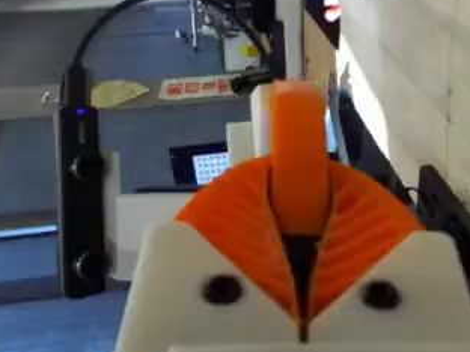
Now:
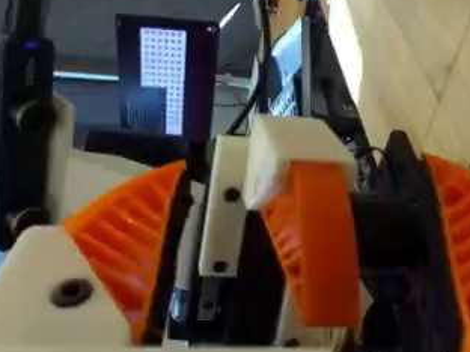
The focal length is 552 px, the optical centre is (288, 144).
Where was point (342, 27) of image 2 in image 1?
[364, 97]
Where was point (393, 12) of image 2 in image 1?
[398, 65]
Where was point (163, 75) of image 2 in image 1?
hidden
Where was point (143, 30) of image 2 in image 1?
[196, 158]
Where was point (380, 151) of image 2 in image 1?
[415, 189]
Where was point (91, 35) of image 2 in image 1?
[150, 177]
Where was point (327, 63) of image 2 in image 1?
[358, 134]
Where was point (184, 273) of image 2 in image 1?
hidden
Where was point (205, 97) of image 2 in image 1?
hidden
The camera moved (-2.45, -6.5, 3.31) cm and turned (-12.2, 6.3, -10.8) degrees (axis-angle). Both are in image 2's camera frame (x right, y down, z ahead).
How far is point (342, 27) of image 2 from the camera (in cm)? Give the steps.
In image 1: (364, 97)
Lens distortion: small
Without the rotation = (364, 97) rotated by (12.2, -6.3, 10.8) degrees = (324, -14)
Disparity in y = -14 − 27 = -41 px
Pixels from centre = -14 − 144 = -158 px
Depth = (focal length × move down − pixels from centre × move ahead) ÷ disparity = (552 × (-6.5) − (-158) × 3.31) ÷ (-41) = (-3588 − (-522.98)) ÷ (-41) = -3065.02 ÷ (-41) = 74.8 cm
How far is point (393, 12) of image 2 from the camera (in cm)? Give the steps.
In image 1: (398, 65)
Lens distortion: small
Without the rotation = (398, 65) rotated by (12.2, -6.3, 10.8) degrees = (365, -40)
Disparity in y = -40 − 12 = -52 px
Pixels from centre = -40 − 144 = -184 px
Depth = (focal length × move down − pixels from centre × move ahead) ÷ disparity = (552 × (-6.5) − (-184) × 3.31) ÷ (-52) = (-3588 − (-609.04)) ÷ (-52) = -2978.96 ÷ (-52) = 57.3 cm
